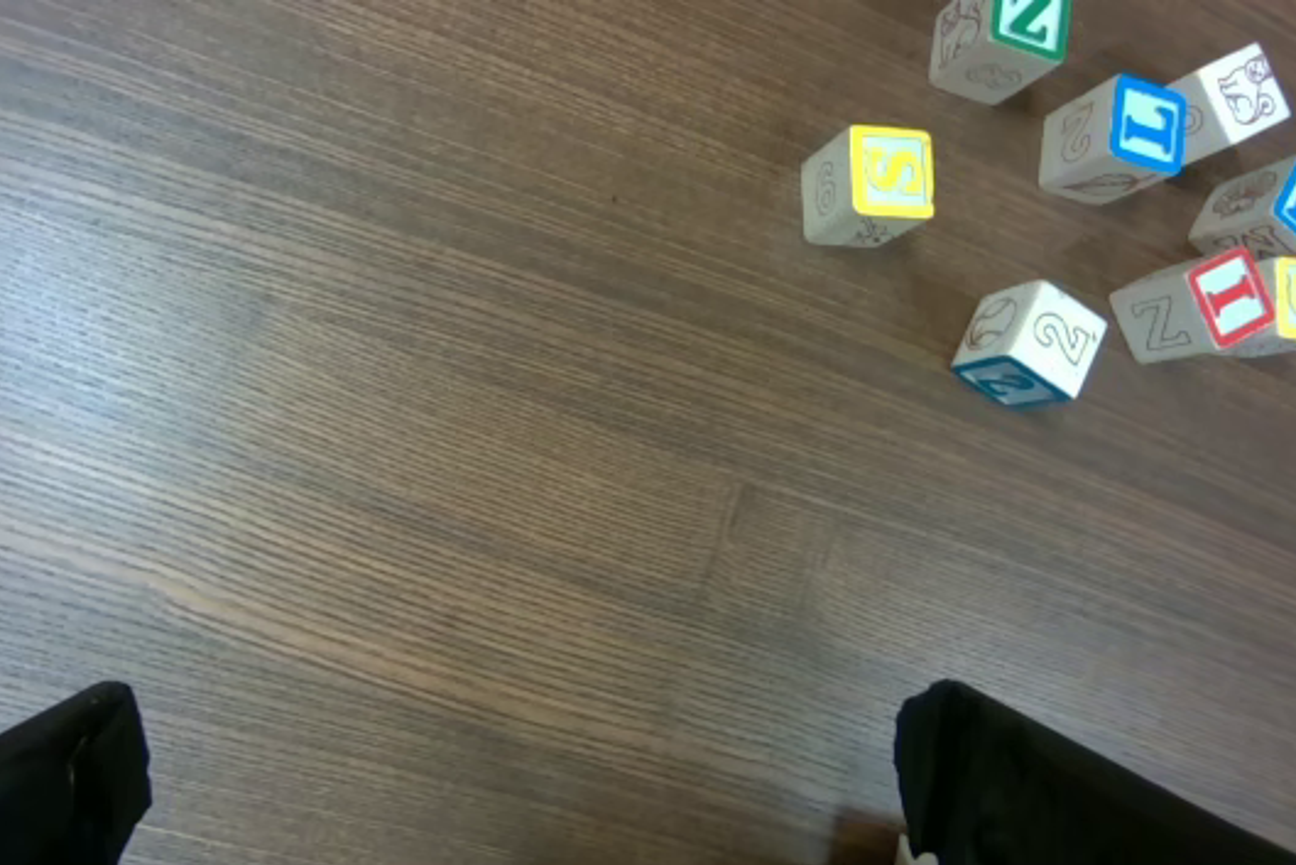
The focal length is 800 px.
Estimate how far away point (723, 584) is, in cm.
26.4
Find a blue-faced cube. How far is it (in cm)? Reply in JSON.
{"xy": [1113, 145], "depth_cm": 27.2}
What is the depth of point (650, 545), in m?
0.261
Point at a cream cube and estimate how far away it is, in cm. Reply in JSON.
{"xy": [1032, 339], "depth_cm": 26.0}
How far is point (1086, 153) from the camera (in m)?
0.281
